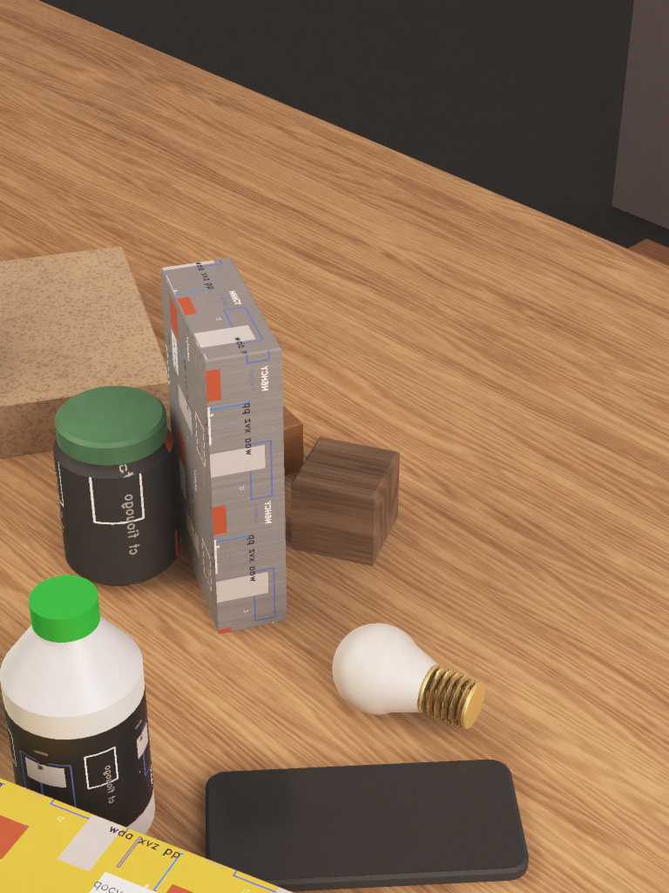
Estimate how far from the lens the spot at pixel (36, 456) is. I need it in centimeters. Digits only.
103.5
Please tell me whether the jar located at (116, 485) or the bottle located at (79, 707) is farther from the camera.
jar
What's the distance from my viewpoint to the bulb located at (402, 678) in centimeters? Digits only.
81.7
